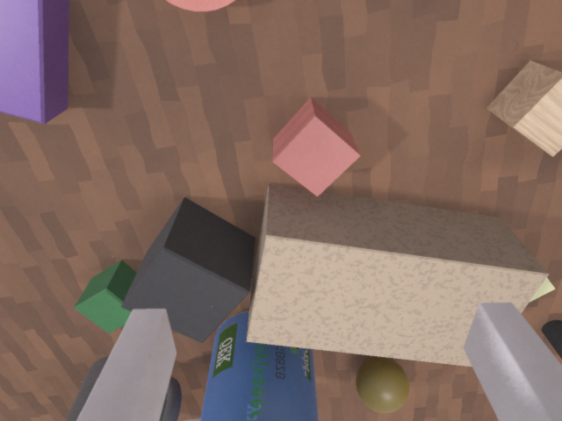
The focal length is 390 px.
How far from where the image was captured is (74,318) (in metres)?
0.287

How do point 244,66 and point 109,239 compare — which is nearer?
point 244,66

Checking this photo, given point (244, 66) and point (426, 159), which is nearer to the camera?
point (244, 66)

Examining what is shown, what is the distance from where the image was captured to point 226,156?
0.217 m

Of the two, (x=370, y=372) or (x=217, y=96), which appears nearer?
(x=217, y=96)

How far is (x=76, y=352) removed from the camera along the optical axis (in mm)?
308

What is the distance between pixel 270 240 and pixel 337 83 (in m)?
0.087

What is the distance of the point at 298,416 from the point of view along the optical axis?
0.717ft

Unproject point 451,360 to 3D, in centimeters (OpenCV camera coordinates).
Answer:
(10.2, 9.0, 23.0)

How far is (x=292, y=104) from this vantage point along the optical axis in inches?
7.94

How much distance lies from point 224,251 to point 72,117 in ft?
0.353

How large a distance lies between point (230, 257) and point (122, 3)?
134 millimetres

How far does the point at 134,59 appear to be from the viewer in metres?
0.190

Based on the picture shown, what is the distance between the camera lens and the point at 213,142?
0.213m

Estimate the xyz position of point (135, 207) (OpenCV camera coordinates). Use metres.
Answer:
(-0.088, -0.002, 0.235)

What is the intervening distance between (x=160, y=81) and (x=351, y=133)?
0.103 meters

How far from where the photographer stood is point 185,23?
181 millimetres
